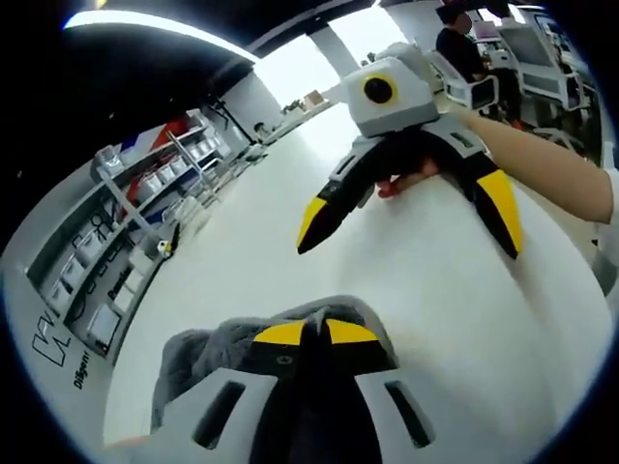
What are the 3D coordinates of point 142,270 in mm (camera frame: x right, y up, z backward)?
(-1847, -418, -1611)

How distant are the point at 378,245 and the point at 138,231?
10.007ft

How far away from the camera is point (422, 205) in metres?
0.18

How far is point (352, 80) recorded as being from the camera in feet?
0.43

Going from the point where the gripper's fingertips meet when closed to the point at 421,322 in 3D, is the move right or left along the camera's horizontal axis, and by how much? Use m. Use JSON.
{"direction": "right", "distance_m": 0.072}

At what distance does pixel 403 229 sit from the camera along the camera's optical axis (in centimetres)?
17.5

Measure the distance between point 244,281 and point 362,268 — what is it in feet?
0.56

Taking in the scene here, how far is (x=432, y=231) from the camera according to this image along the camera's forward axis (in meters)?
0.15

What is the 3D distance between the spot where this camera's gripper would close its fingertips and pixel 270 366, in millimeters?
60

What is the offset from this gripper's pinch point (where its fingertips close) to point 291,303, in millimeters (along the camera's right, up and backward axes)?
(-19, -19, -66)

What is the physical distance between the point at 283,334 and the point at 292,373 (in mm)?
30

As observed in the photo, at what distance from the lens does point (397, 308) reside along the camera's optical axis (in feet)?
0.42

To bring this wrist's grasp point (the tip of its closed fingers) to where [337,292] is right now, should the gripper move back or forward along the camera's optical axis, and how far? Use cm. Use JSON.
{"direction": "forward", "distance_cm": 4.5}

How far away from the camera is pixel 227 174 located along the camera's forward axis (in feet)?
3.49

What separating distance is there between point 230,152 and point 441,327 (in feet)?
16.45

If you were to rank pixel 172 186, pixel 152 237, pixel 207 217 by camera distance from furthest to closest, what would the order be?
1. pixel 172 186
2. pixel 152 237
3. pixel 207 217

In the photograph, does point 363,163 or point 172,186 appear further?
point 172,186

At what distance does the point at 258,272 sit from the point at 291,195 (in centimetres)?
17.9

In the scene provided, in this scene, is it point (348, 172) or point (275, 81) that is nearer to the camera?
point (348, 172)

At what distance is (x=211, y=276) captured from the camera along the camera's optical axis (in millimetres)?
345

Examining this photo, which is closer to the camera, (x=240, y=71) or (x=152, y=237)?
(x=152, y=237)

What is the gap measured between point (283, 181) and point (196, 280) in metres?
0.31

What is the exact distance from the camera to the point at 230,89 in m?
4.47

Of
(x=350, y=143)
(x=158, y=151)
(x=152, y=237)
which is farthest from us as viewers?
(x=158, y=151)

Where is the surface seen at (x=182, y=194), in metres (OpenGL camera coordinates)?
(-2.352, 0.659, -3.091)

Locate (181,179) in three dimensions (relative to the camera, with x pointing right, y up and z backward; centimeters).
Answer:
(-238.6, 94.3, -305.8)

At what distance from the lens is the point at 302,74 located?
426.5 cm
